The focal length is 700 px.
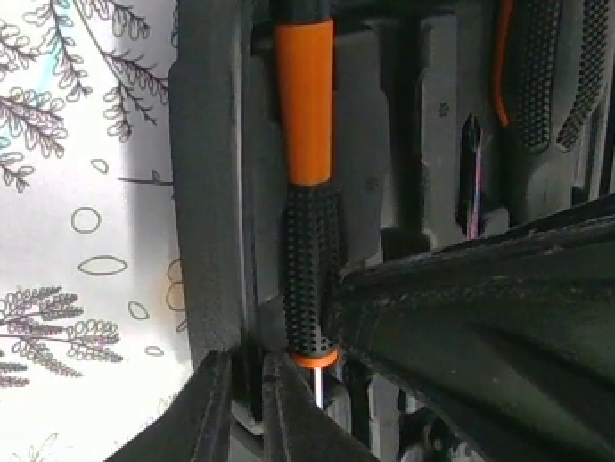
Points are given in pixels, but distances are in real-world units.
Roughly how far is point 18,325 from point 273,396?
6.0 centimetres

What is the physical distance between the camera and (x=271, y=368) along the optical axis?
128 mm

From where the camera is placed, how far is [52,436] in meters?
0.148

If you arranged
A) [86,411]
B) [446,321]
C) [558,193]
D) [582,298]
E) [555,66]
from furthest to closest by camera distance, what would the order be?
[558,193] > [555,66] > [86,411] > [446,321] > [582,298]

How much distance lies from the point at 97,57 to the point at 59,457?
0.088m

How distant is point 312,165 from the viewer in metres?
0.142

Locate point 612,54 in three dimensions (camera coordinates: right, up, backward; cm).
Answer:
(8.2, 4.7, -19.5)

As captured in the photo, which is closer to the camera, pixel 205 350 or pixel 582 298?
pixel 582 298

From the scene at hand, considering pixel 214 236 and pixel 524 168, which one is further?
pixel 524 168

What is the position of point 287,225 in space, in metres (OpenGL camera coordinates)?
(-0.004, 0.001, -0.147)

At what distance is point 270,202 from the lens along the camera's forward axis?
14.1cm

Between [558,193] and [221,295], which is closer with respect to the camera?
[221,295]

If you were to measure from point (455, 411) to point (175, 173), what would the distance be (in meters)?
0.076

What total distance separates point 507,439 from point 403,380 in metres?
0.024

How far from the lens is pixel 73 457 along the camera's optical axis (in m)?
0.154

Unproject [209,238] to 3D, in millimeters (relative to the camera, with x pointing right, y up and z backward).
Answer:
(-19, -1, -136)

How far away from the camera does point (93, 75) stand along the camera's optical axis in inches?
5.37

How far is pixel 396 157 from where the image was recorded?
17.3cm

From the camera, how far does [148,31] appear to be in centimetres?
14.2

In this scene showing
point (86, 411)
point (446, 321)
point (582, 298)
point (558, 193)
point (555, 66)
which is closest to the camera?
point (582, 298)

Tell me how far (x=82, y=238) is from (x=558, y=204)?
138mm

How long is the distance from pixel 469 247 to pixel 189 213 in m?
0.057

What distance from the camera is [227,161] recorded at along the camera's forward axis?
12.3cm
